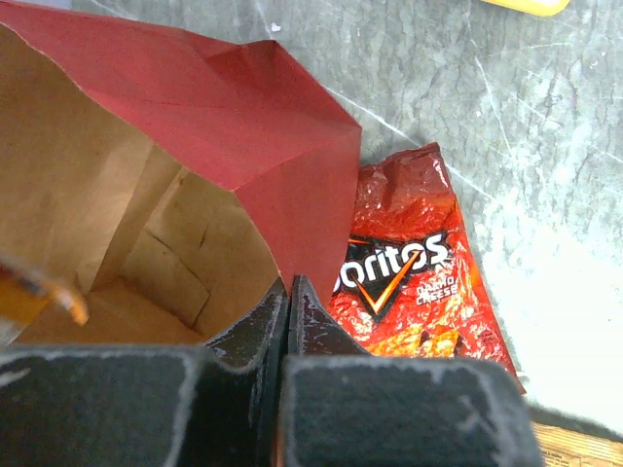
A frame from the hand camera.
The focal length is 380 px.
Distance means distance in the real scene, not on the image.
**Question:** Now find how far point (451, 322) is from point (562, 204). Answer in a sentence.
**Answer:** A straight line from point (562, 204) to point (451, 322) would be 13.4 centimeters long.

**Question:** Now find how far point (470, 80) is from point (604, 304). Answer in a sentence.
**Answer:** A straight line from point (604, 304) to point (470, 80) would be 21.7 centimeters long.

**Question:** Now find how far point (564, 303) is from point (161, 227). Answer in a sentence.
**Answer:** A straight line from point (161, 227) to point (564, 303) would be 38.9 centimeters long.

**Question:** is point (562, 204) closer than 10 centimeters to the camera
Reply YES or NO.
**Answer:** NO

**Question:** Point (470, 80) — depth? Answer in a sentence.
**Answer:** Relative to the camera, point (470, 80) sits at a depth of 32.0 centimeters.

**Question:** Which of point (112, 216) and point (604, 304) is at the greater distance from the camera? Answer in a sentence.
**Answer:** Comparing point (112, 216) with point (604, 304), the object at greater depth is point (112, 216).

